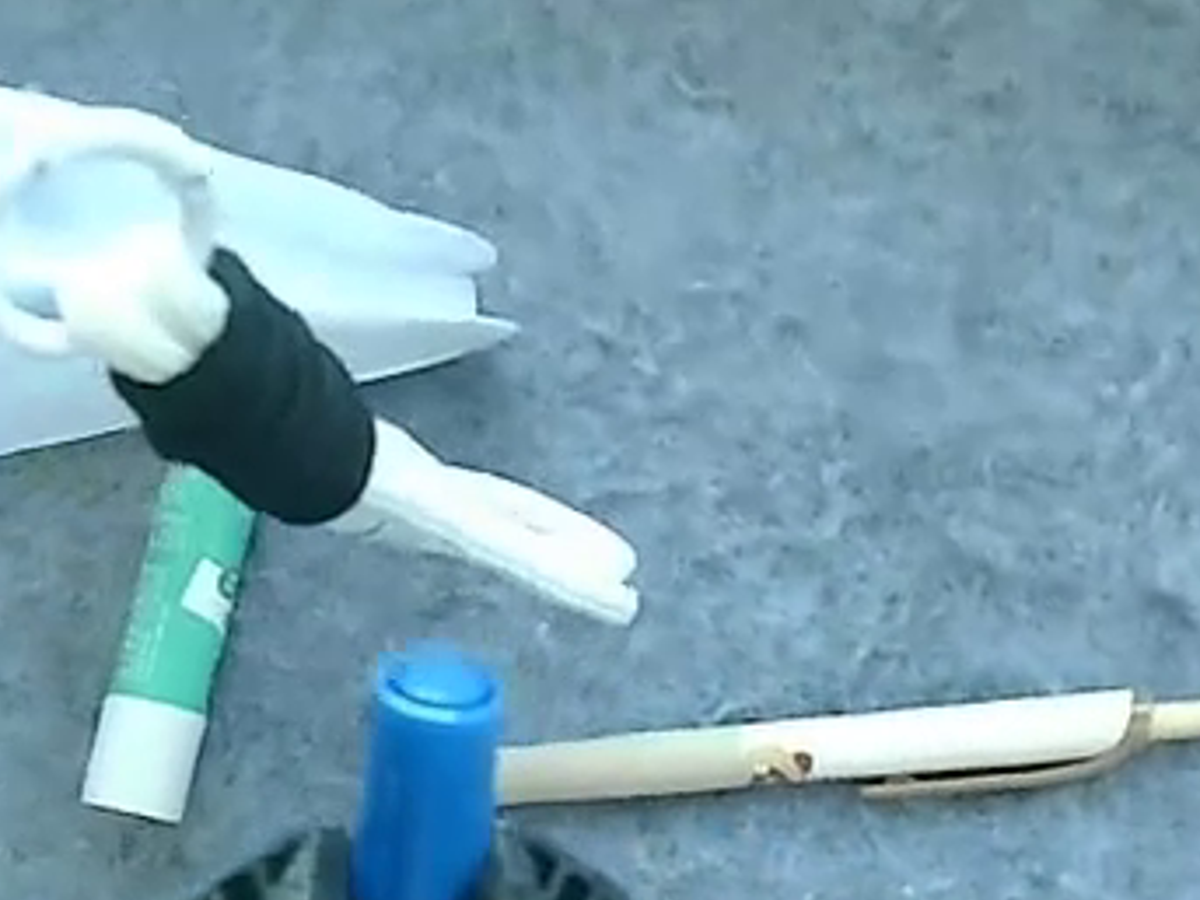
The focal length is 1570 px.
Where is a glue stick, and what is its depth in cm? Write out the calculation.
Pixel: (176, 646)
Edge pixels: (122, 633), (221, 659)
Size in the image = sqrt((221 - 122)^2 + (659 - 633)^2) = 102 px
Physical size ≈ 2.0 cm
Depth = focal length * physical size / size in the image = 1570 * 2.0 / 102 = 30.8 cm
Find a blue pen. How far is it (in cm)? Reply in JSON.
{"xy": [432, 758], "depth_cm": 11.8}
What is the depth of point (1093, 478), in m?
0.28
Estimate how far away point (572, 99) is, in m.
0.33
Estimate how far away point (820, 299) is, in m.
0.30
